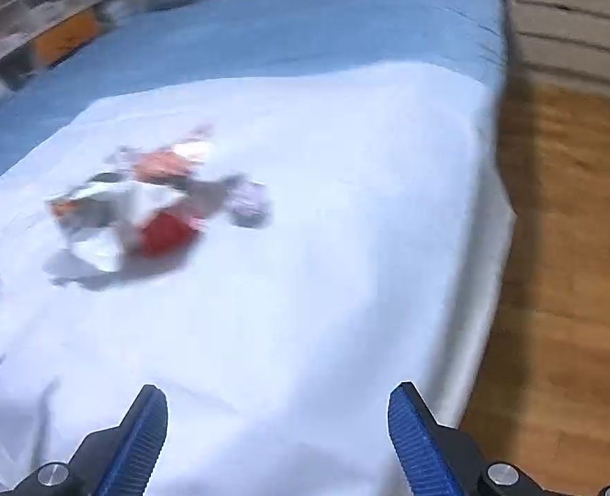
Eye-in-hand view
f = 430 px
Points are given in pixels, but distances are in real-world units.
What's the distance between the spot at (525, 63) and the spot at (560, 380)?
58.0 in
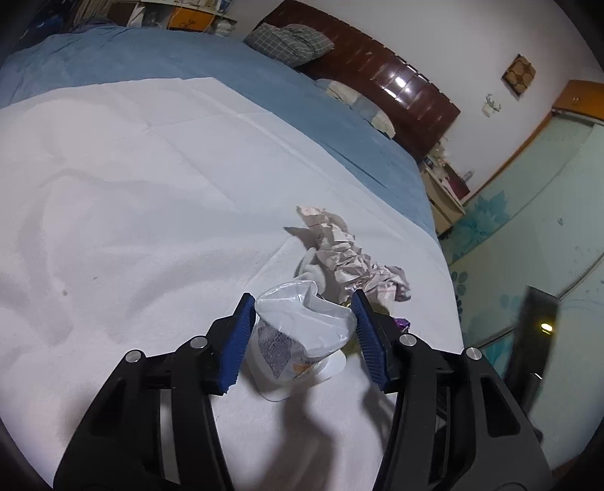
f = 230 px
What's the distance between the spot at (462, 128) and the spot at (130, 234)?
78.0 in
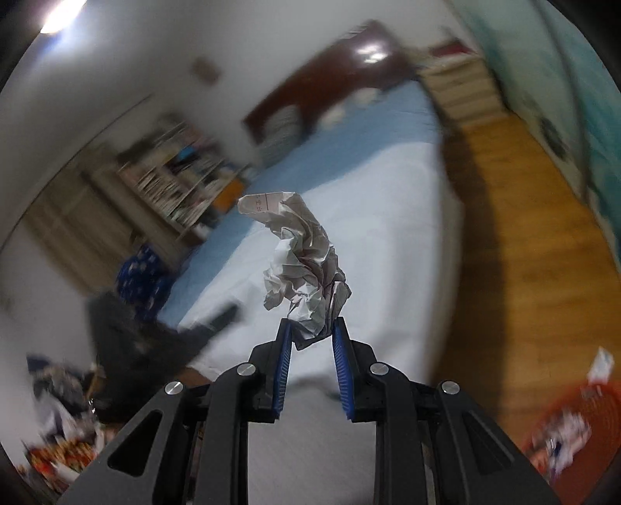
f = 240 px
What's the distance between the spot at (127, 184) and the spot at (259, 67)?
83.1 in
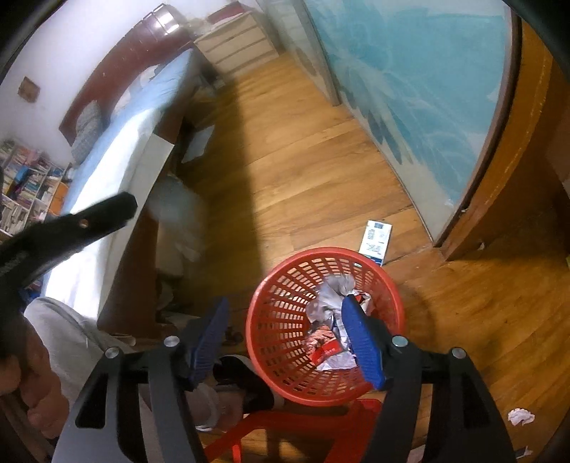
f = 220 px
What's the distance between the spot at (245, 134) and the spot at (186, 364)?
46.2 in
